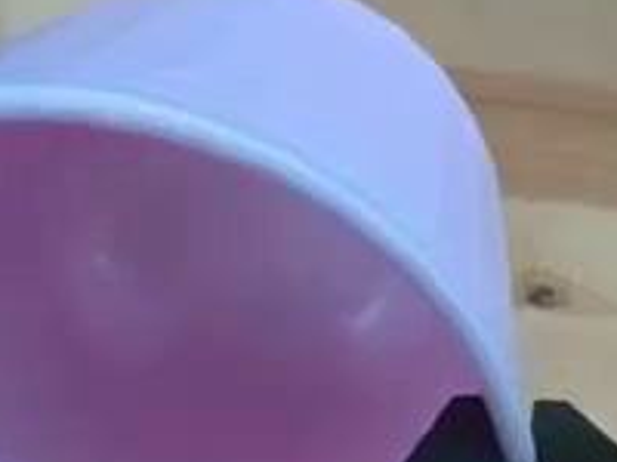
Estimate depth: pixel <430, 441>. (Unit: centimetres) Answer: Around 9.1 cm.
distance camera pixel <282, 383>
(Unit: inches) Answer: Around 6.1 in.
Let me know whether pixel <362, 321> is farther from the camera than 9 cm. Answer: Yes.
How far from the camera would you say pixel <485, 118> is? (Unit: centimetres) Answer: Around 17.4 cm.
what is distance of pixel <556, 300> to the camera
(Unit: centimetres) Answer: Around 18.0 cm.
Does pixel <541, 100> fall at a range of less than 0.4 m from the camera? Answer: Yes.
